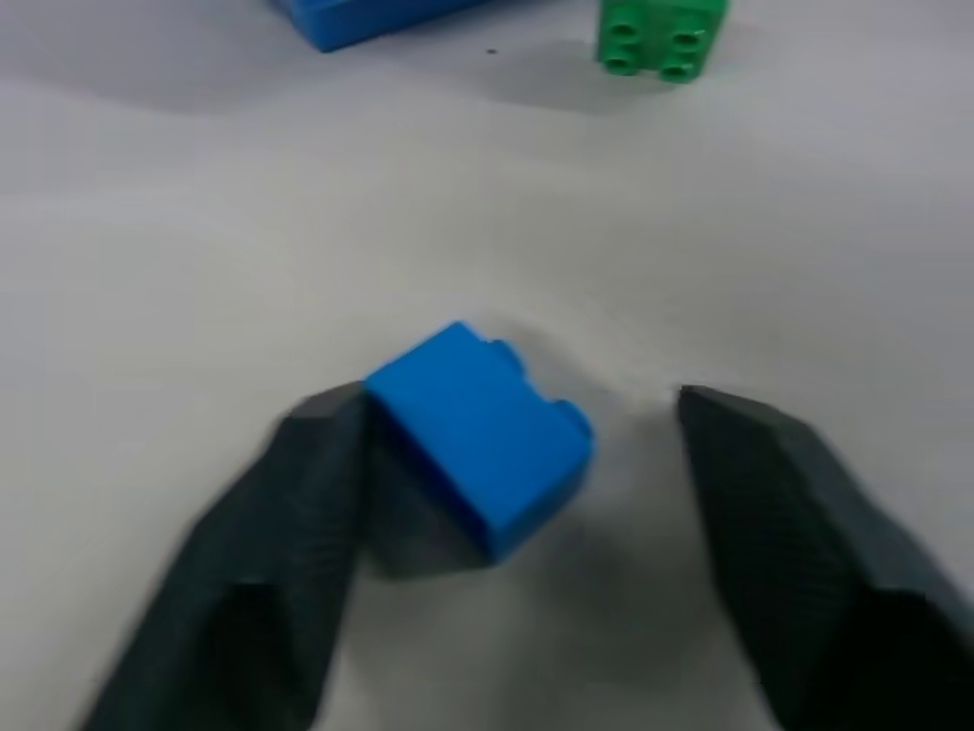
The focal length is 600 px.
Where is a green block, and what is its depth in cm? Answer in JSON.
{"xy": [664, 37], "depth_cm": 15.9}
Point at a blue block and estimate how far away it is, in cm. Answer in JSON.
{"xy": [506, 453], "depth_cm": 8.8}
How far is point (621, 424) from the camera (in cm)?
10.9
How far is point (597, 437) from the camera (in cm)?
10.8
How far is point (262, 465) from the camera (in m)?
0.074
